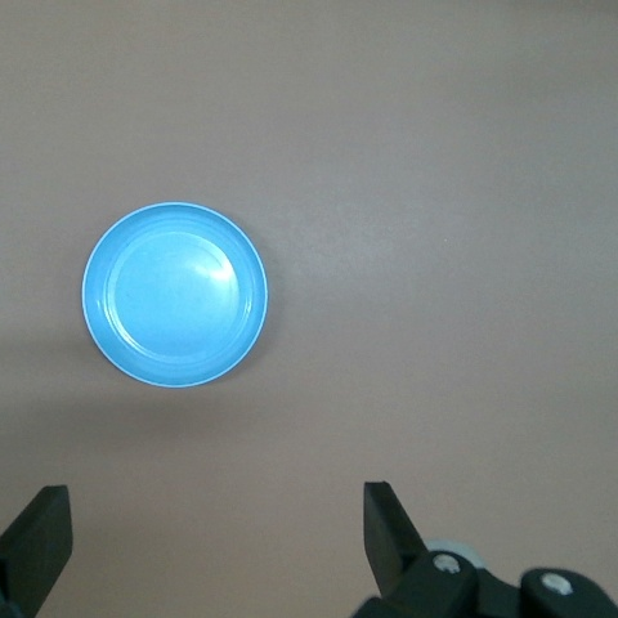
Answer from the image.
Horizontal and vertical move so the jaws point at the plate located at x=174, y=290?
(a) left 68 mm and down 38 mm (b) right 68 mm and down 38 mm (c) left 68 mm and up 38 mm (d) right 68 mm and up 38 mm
c
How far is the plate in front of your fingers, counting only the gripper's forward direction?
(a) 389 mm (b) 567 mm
a
